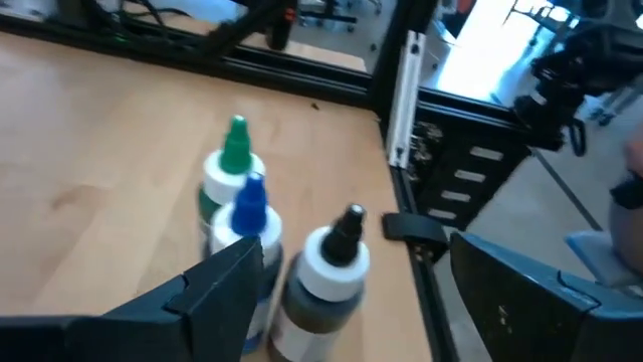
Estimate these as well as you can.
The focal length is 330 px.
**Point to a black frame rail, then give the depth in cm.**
(386, 72), 40 cm

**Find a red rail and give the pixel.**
not found

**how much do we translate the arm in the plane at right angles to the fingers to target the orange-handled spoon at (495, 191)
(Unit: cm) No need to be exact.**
no orange-handled spoon in this image

